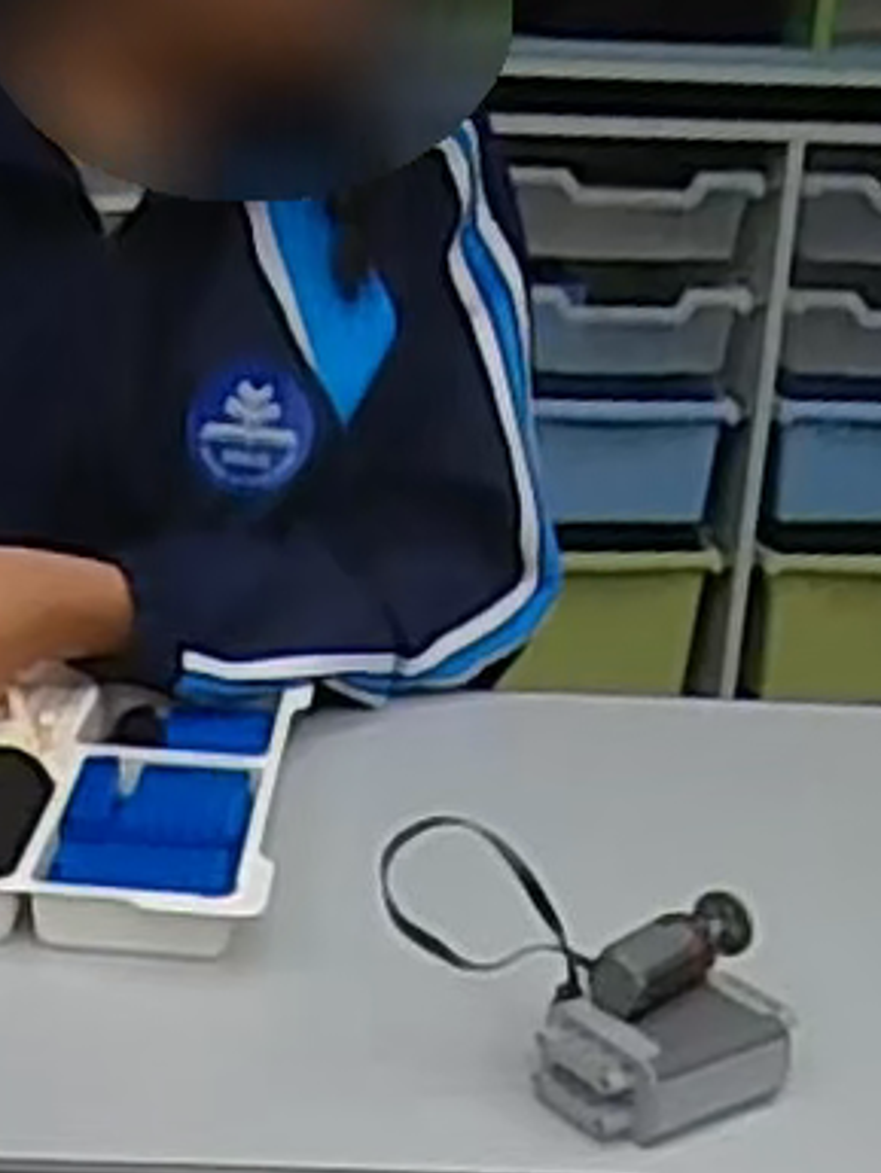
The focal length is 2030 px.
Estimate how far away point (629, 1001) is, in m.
0.667
